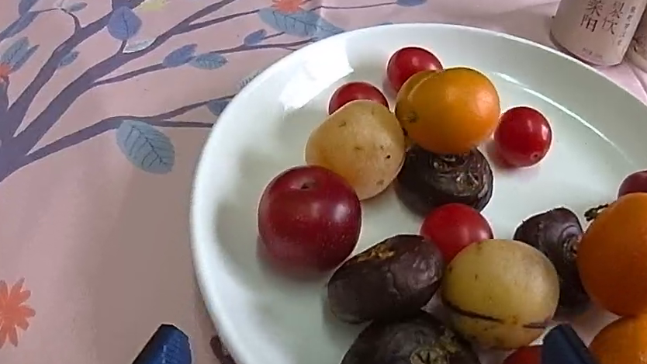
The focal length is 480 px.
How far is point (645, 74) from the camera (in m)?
0.33
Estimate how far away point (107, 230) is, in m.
0.19
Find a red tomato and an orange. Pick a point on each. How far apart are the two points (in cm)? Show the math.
Red tomato: pixel (524, 136), depth ≈ 22.1 cm
Orange: pixel (635, 251), depth ≈ 13.8 cm
Gap across the image ≈ 4.9 cm
Depth gap = 22.1 - 13.8 = 8.3 cm
Distance = √(gap across the image² + depth gap²) = √(4.9² + 8.3²) = 9.6 cm
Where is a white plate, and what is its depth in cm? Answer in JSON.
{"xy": [274, 324], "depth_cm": 16.1}
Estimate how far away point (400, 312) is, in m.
0.15
